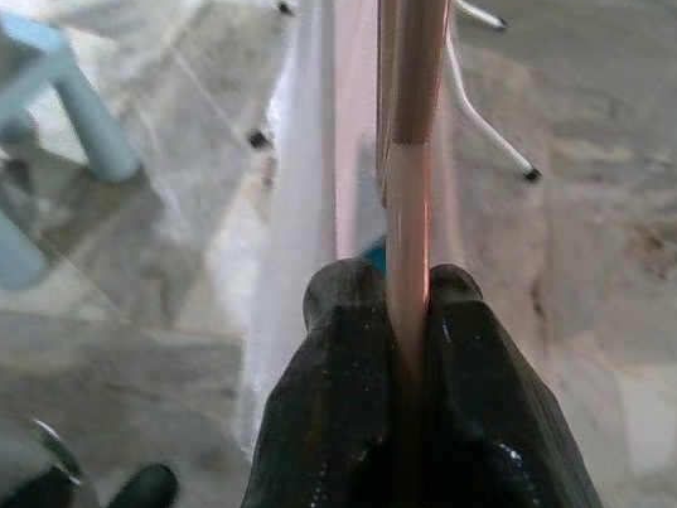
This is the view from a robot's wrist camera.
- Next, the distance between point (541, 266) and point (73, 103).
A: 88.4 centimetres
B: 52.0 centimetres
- A
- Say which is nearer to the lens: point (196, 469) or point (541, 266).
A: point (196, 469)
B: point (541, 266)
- A
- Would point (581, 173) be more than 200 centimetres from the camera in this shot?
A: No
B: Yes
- A
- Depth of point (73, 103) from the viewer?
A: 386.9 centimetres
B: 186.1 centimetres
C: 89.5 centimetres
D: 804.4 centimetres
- C
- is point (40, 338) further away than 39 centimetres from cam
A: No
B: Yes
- B
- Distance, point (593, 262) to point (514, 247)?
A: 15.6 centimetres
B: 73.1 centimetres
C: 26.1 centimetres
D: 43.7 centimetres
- A
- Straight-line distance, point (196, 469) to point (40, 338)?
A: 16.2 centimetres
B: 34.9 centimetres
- B
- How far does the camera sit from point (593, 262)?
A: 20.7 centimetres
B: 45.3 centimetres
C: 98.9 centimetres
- C
